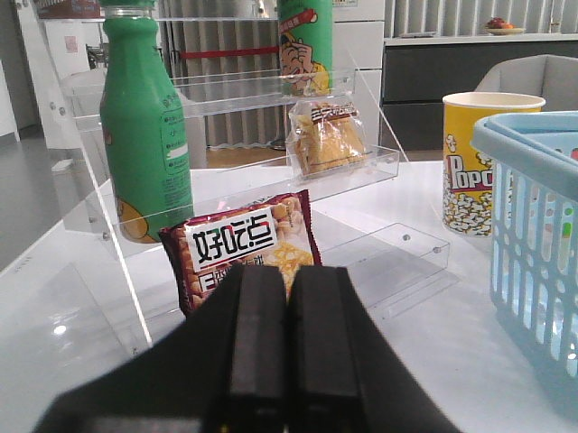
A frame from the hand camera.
Question: Need the farther of the spot at (486, 276) and the spot at (572, 400) from the camera.
[a] the spot at (486, 276)
[b] the spot at (572, 400)
Answer: [a] the spot at (486, 276)

Question: Which object has the greater depth, the spot at (152, 198) or the spot at (462, 216)?
[a] the spot at (152, 198)
[b] the spot at (462, 216)
Answer: [b] the spot at (462, 216)

Question: Pick the nearer of the spot at (263, 92) and the spot at (312, 255).
[a] the spot at (263, 92)
[b] the spot at (312, 255)
Answer: [b] the spot at (312, 255)

Question: What distance separates the spot at (356, 396) from the camera?
[a] 6.9 cm
[b] 3.8 cm
[c] 12.5 cm
Answer: [a] 6.9 cm

Question: Distance, the spot at (356, 396) to the spot at (462, 216)?
[a] 57.6 cm
[b] 95.2 cm
[c] 260.2 cm
[d] 157.4 cm
Answer: [a] 57.6 cm

